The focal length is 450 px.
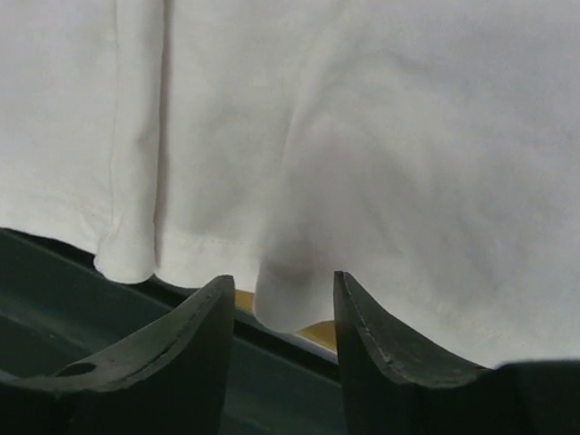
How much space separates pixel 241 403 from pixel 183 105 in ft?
0.536

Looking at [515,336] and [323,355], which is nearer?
[515,336]

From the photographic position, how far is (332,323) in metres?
0.191

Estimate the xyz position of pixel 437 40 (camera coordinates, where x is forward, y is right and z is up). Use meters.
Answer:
(0.117, 0.039, 0.046)

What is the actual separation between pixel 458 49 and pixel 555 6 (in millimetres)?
23

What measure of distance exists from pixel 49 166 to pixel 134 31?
0.218ft

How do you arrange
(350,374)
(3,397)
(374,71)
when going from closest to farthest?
(3,397) < (350,374) < (374,71)

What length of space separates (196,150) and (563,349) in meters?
0.160

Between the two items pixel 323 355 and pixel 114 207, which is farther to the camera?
pixel 323 355

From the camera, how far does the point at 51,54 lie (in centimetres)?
13.9

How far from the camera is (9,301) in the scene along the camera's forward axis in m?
0.220

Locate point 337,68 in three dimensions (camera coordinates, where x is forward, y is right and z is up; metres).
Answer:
(0.126, 0.013, 0.042)

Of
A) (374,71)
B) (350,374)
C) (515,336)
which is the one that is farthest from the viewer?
(515,336)

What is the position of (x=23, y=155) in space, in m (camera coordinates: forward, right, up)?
(0.164, -0.097, 0.022)

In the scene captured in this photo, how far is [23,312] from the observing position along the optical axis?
0.223 metres

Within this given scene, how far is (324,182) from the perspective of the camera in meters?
0.149

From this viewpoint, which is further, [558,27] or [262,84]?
[262,84]

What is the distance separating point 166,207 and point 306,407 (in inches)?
5.11

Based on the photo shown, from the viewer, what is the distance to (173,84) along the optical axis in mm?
137

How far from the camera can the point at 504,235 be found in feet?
0.486

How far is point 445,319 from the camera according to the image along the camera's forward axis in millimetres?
174

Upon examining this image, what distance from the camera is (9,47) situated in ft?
0.459

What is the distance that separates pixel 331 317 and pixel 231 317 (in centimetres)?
5.5
